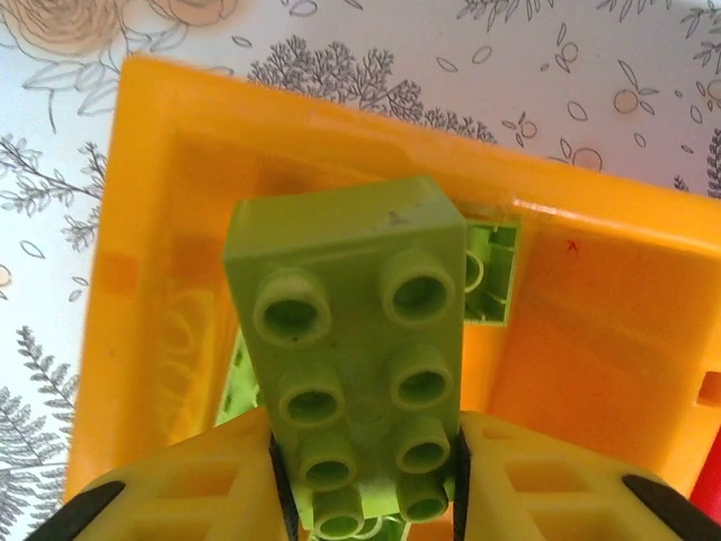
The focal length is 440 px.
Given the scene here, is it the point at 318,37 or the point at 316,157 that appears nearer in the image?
the point at 316,157

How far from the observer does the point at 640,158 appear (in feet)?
0.51

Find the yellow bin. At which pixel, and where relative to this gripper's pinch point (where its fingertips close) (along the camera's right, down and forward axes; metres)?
(597, 328), offset (0.057, -0.020, 0.017)

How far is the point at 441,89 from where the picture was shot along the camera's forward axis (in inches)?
5.76

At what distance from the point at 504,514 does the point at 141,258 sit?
0.223 ft

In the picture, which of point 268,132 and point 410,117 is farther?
point 410,117

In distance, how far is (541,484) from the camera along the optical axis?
0.07 m

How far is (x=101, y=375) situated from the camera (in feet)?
0.26

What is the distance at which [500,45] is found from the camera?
145 mm

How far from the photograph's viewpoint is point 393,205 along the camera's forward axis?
0.210ft

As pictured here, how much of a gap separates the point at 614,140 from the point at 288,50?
11.6 cm

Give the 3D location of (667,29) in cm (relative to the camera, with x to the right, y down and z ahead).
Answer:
(10.3, -8.2, 14.8)

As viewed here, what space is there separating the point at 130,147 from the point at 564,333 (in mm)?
115

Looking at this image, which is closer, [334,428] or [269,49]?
[334,428]

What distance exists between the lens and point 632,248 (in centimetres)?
10.1

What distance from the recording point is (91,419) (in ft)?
0.26

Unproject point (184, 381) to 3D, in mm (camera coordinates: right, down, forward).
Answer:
(-45, 27, 109)

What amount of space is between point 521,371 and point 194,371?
0.330ft
